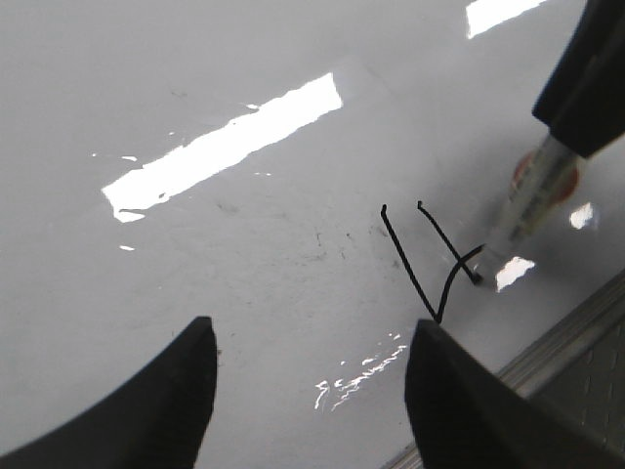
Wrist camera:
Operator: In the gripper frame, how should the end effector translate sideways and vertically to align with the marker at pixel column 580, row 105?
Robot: Aligning the claw with the marker at pixel column 580, row 105 in the tool frame takes 109 millimetres to the right and 45 millimetres up.
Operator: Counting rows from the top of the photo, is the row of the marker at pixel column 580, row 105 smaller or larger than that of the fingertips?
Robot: The row number is smaller for the marker at pixel column 580, row 105.
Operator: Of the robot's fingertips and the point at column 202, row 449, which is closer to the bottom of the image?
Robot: The point at column 202, row 449 is nearer the bottom of the image than the robot's fingertips.
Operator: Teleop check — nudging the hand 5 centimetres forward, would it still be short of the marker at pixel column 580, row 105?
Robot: yes
